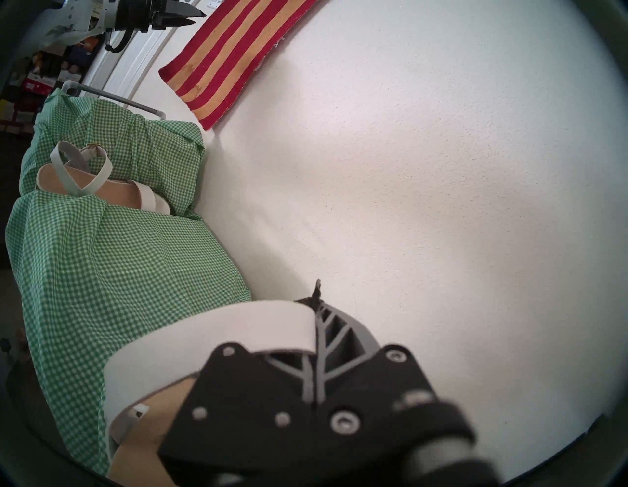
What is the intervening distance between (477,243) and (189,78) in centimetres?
80.7

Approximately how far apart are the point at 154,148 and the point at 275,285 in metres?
0.363

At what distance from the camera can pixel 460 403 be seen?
31.3 centimetres

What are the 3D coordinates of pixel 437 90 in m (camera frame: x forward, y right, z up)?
(0.350, 0.204, 0.239)

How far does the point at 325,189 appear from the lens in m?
0.428

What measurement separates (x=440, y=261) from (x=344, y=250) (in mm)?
152

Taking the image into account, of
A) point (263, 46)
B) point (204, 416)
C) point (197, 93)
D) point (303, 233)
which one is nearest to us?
point (204, 416)

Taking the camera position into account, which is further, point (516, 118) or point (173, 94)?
point (173, 94)

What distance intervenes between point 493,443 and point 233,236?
614 millimetres

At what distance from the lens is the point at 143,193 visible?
1.372 ft

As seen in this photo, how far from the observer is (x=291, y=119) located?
46.8 cm

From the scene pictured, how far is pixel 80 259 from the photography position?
22.4 centimetres

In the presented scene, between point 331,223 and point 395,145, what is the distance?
0.166 metres

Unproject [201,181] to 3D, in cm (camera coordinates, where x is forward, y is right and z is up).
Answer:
(57.3, -27.0, 14.2)

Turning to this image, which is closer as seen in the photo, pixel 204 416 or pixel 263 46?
pixel 204 416

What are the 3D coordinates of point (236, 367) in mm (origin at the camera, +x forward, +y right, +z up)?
(69, -23, -39)

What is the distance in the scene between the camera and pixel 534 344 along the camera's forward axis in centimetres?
27.5

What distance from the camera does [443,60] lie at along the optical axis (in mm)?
343

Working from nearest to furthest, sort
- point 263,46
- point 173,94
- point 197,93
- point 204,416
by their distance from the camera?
point 204,416
point 263,46
point 197,93
point 173,94

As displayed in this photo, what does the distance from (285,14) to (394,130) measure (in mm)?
416

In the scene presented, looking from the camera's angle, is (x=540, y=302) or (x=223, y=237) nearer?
(x=540, y=302)

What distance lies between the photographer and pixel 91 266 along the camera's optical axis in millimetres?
229

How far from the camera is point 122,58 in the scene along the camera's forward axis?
3.592 feet
